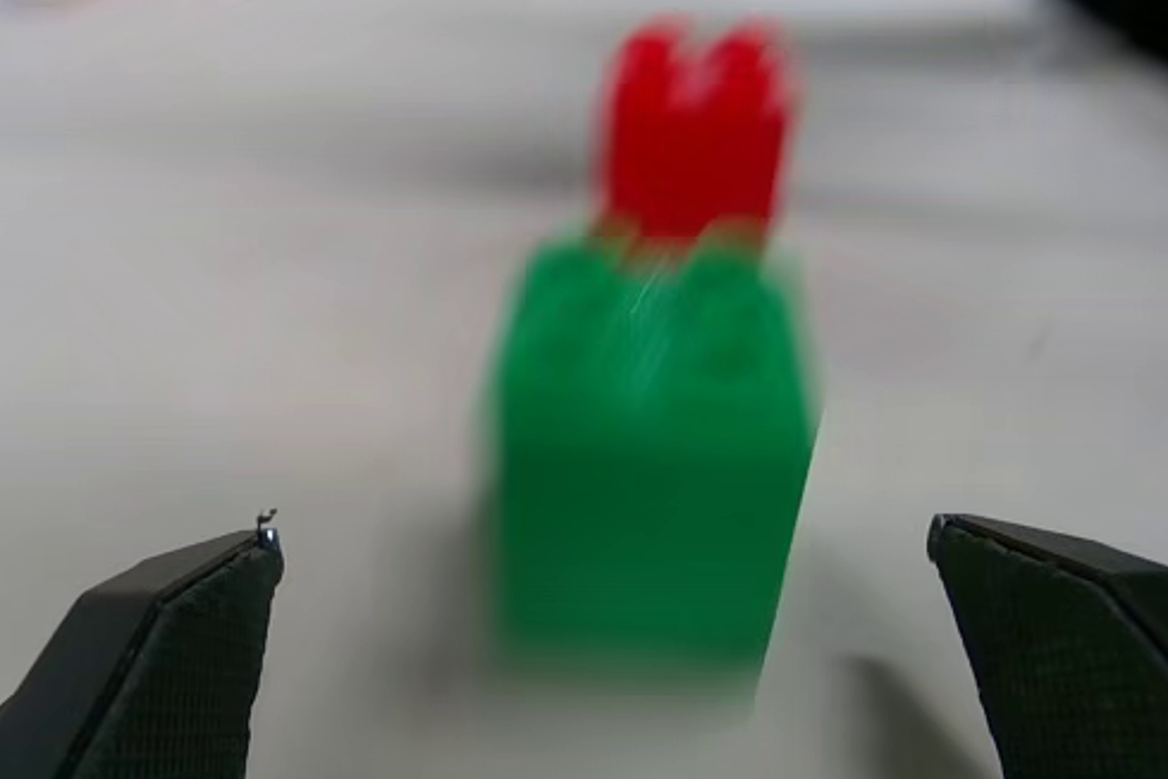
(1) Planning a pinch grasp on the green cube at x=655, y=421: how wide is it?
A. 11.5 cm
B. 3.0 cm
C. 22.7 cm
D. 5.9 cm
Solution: B.
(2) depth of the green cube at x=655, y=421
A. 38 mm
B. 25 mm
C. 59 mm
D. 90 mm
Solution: D.
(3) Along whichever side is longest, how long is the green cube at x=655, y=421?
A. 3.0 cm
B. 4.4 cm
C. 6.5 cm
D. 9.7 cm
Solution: B.
